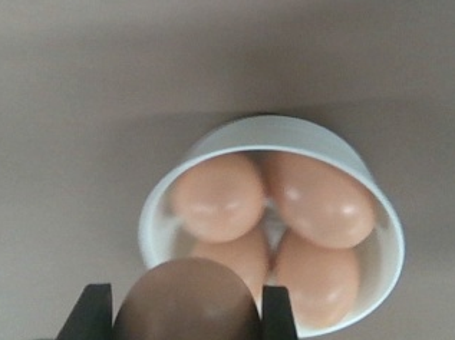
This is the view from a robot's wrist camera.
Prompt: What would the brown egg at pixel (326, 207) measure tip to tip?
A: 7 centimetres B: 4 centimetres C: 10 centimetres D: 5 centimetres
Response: D

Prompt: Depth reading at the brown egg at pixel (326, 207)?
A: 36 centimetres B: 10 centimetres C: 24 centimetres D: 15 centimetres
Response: C

